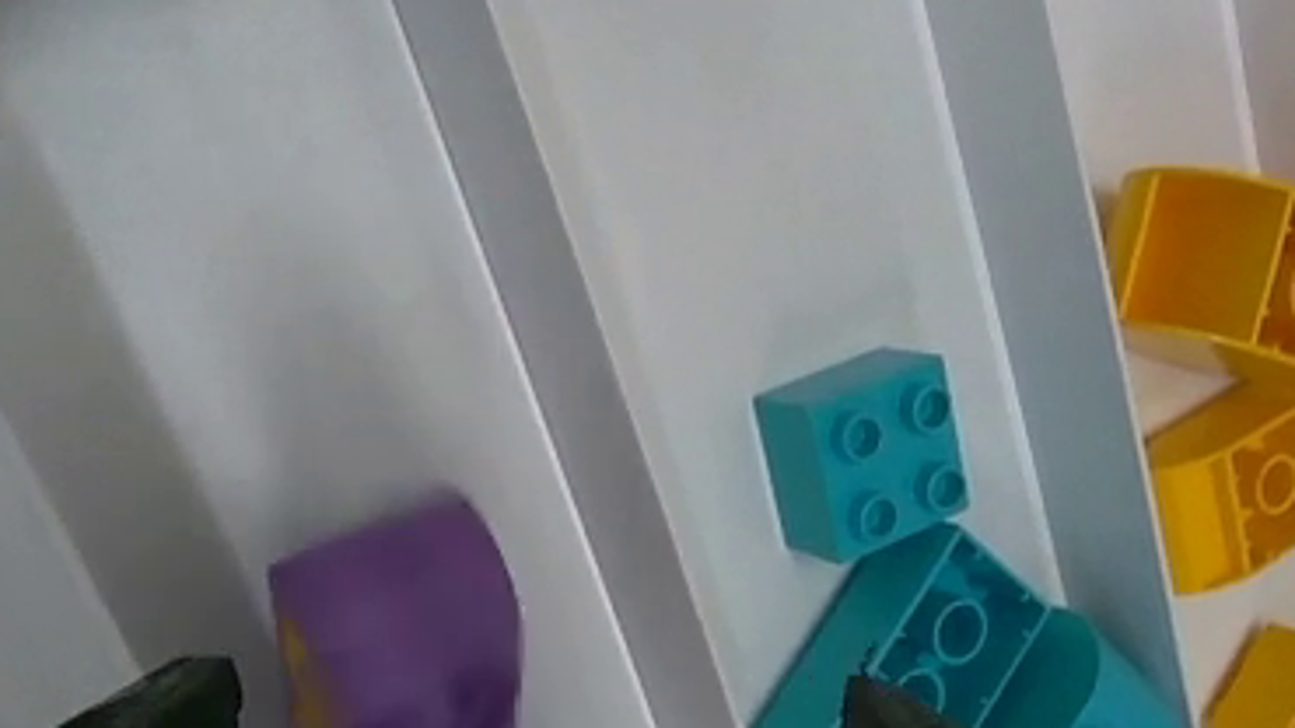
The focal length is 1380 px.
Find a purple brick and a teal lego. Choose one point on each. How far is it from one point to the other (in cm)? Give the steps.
Purple brick: at (393, 614), depth ~ 21.0 cm
Teal lego: at (859, 439), depth ~ 25.6 cm
Gap across the image ~ 8.6 cm
Depth gap = 25.6 - 21.0 = 4.6 cm
Total distance = sqrt(gap across the image**2 + depth gap**2) = sqrt(8.6**2 + 4.6**2) = 9.8 cm
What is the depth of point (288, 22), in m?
0.22
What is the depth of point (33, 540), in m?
0.22
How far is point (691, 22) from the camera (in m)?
0.25
